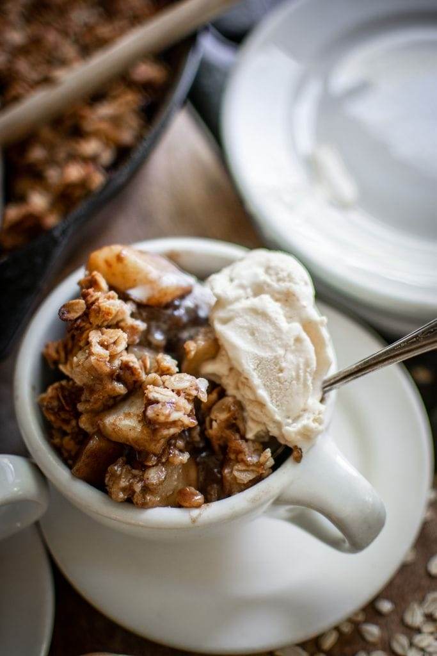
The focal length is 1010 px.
the vanilla ice cream scoop width across - 0.038 m
the cooked apple slice at <140, 274> z distance from camera - 0.304 m
the cooked apple slice at <140, 274> real width - 0.015 m
the cooked apple slice at <140, 274> overall length - 0.032 m
the mug handle at <334, 499> span across - 0.024 m
the white ceramic mug at <180, 523> grip opening - 0.088 m
line length the vanilla ice cream scoop at <270, 346> to the mug handle at <334, 499> - 0.048 m
